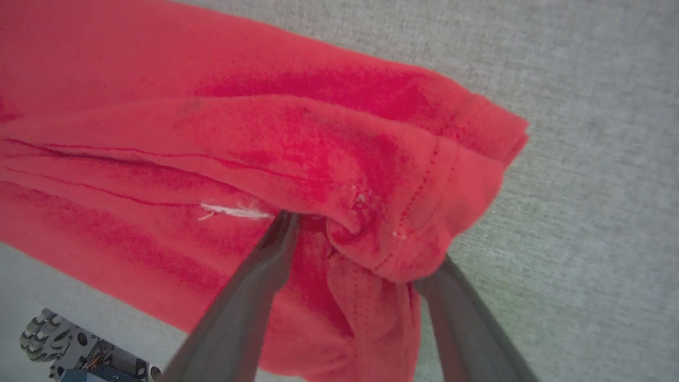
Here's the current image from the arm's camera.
Input: For this image, determine the depth of the spot at [86, 278]. (Unit: millimeters) Reply in plain English.
Output: 128 mm, roughly.
Input: I'd like the distance from the camera to the spot at [275, 204]. (Unit: millimeters) Reply in plain English.
Output: The depth is 96 mm.
Input: Depth estimate for the spot at [254, 117], please. (Unit: millimeters) Reply in plain English.
Output: I'd estimate 94 mm.
Input: which one is more distant the spot at [137, 239] or the spot at [633, 140]
Reply in plain English.
Output: That's the spot at [137, 239].
Input: Depth reading at the spot at [488, 317] (millimeters)? Reply in plain English.
Output: That's 64 mm.
Input: How far does the camera sit from the spot at [520, 25] (millimeters)? Reply in plain English.
Output: 77 mm or so.
Input: Measure the straight-line distance from the spot at [86, 278] to the spot at [488, 317]. (Unit: millimeters) Reply in plain English.
Output: 179 mm or so.
